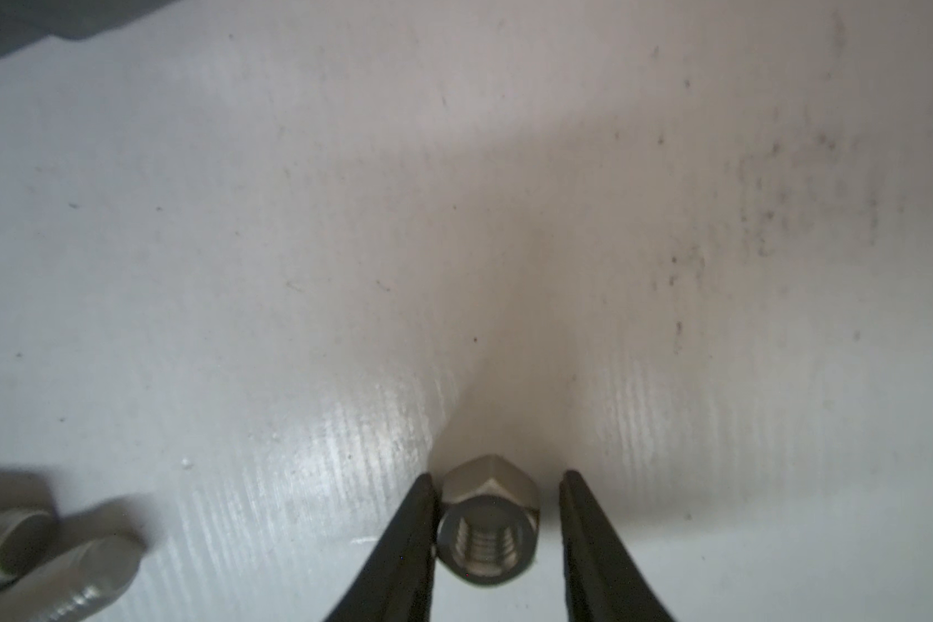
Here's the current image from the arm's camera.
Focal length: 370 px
Can the hand, opened 1cm, get around the silver nut at [489, 526]?
1. No
2. Yes
1
How far is the silver nut at [489, 526] from me, looking through this camera?
1. 31.4cm
2. 9.0cm
3. 16.8cm
4. 58.7cm
2
Find the depth of the silver screw at [84, 578].
1. 17.4cm
2. 8.5cm
2
